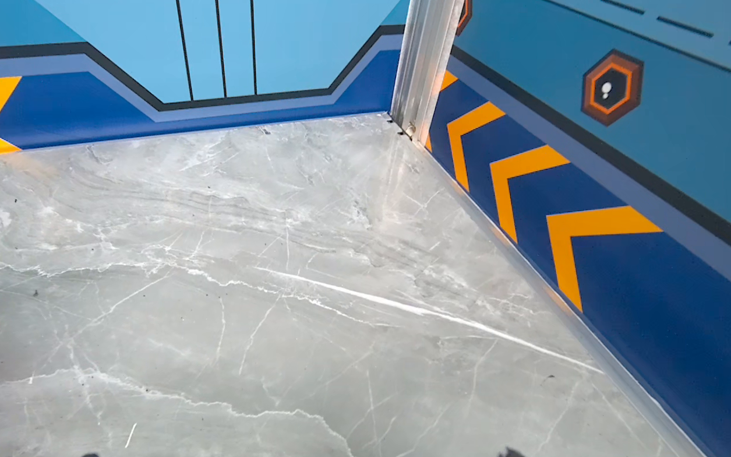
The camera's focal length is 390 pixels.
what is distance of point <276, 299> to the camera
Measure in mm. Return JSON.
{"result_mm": 260}
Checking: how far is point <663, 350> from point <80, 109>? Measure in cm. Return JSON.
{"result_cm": 54.3}
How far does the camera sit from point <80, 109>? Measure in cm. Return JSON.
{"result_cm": 37.3}
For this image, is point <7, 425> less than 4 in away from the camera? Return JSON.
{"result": false}
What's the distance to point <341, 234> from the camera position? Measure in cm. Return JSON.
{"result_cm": 31.8}
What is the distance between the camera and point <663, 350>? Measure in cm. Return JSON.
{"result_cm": 30.7}
